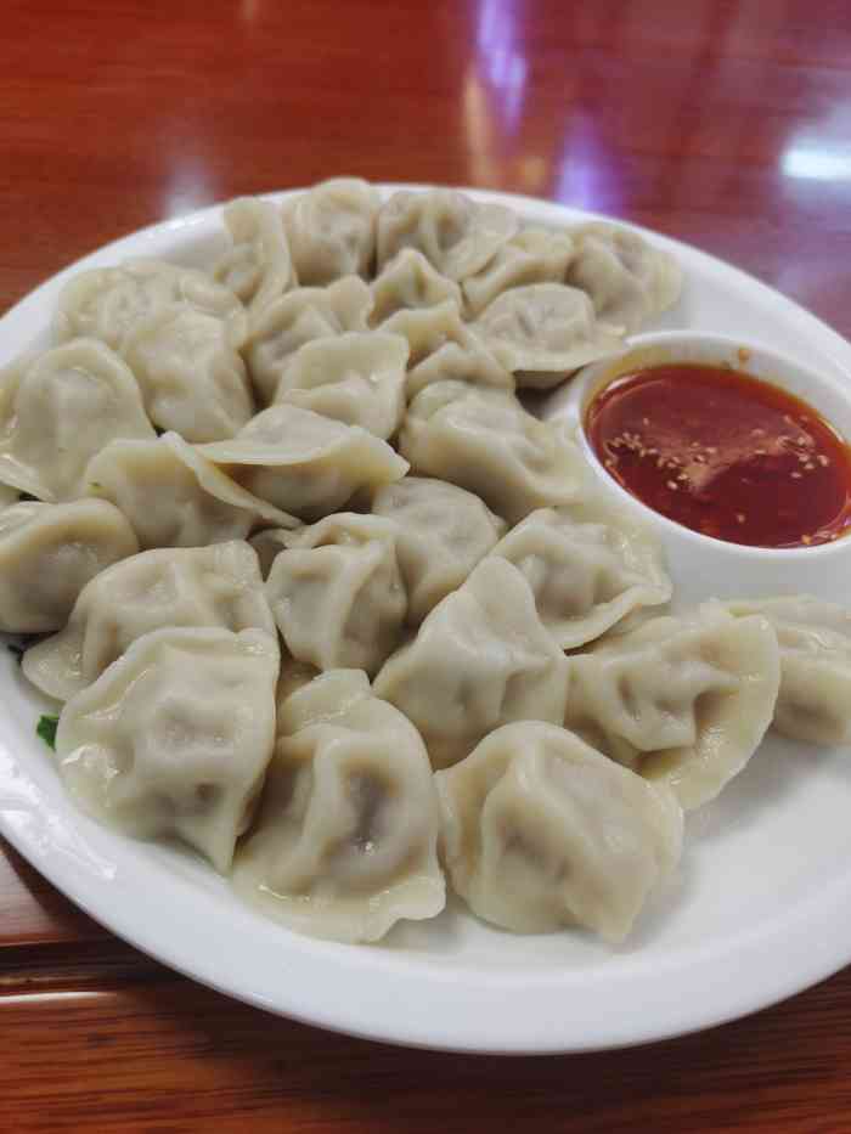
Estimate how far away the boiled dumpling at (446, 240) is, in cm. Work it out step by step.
Edge pixels: (379, 215), (513, 236)
Actual size ≈ 5.3 cm
Size in pixels = sqrt((513 - 379)^2 + (236 - 215)^2) = 136 px
Focal length ≈ 880 px
Distance from the camera = focal length * actual size / size in pixels = 880 * 5.3 / 136 = 34.3 cm
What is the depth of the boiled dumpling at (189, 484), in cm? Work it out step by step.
Edge pixels: (82, 480), (296, 524)
Actual size ≈ 5.7 cm
Size in pixels = sqrt((296 - 82)^2 + (524 - 480)^2) = 218 px
Distance from the camera = focal length * actual size / size in pixels = 880 * 5.7 / 218 = 23.0 cm
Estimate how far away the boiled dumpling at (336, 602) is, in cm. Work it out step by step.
Edge pixels: (339, 513), (338, 668)
Actual size ≈ 4.0 cm
Size in pixels = sqrt((339 - 338)^2 + (668 - 513)^2) = 155 px
Distance from the camera = focal length * actual size / size in pixels = 880 * 4.0 / 155 = 22.7 cm
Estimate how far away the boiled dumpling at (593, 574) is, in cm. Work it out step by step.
Edge pixels: (529, 513), (609, 631)
Actual size ≈ 3.8 cm
Size in pixels = sqrt((609 - 529)^2 + (631 - 513)^2) = 143 px
Distance from the camera = focal length * actual size / size in pixels = 880 * 3.8 / 143 = 23.4 cm
